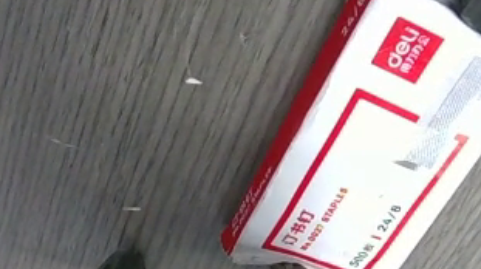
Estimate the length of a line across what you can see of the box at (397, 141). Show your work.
True span ≈ 3.9 cm
Edge pixels: (307, 79), (458, 183)
Apparent span = √((458 − 307)² + (183 − 79)²) = 183 px
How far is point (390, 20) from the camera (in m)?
0.11
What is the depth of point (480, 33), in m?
0.11
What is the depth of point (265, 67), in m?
0.13
